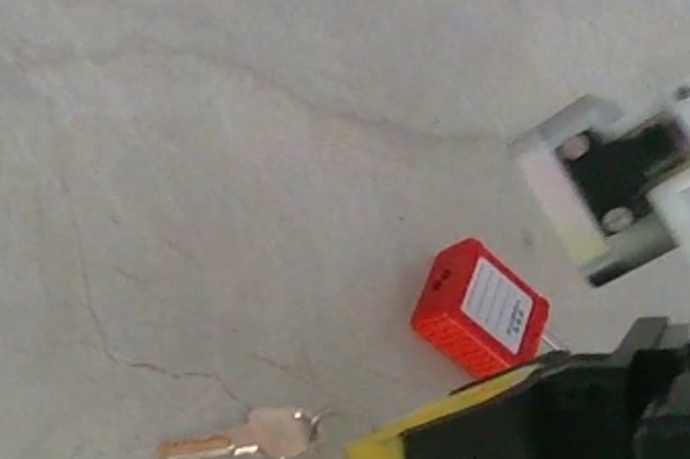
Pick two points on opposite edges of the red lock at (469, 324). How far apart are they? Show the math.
Real size ~ 4.1 cm
Opposite edges: (445, 353), (514, 274)
Apparent size = sqrt((514 - 445)**2 + (353 - 274)**2) = 105 px
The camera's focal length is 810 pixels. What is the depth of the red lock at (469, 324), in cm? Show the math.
Depth = focal length * real size / apparent size = 810 * 4.1 / 105 = 31.6 cm
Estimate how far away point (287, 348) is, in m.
0.275
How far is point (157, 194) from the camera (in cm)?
26.6
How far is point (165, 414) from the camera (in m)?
0.245
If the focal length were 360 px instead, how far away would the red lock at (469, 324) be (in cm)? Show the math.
Depth = focal length * real size / apparent size = 360 * 4.1 / 105 = 14.1 cm
